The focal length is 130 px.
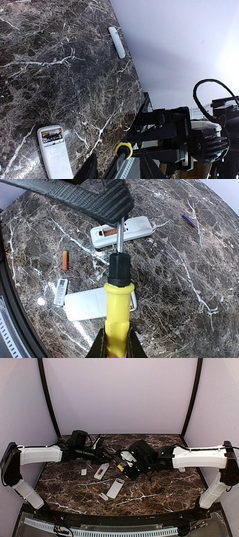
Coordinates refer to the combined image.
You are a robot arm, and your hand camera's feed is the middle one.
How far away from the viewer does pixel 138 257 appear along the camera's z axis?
260mm

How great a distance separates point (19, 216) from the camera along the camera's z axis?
1.063ft

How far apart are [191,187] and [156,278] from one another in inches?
13.82

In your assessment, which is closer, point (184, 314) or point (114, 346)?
point (114, 346)

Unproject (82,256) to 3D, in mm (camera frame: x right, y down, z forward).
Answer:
(-71, -27, 267)

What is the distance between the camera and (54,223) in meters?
0.298

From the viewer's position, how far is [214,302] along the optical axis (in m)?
0.223

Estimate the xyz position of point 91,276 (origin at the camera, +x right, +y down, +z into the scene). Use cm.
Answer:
(-4.9, 1.6, 25.3)

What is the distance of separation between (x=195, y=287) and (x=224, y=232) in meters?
0.211

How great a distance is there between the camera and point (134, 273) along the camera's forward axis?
0.251 m

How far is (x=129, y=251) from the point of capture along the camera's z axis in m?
0.265

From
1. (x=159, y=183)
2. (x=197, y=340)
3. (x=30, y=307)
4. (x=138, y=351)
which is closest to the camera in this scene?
(x=138, y=351)

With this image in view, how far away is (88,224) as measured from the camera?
11.39 inches

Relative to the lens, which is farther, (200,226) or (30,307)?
(200,226)

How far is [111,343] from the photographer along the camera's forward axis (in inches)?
3.08

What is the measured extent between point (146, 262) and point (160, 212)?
5.64 inches

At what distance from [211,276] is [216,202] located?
0.928 feet
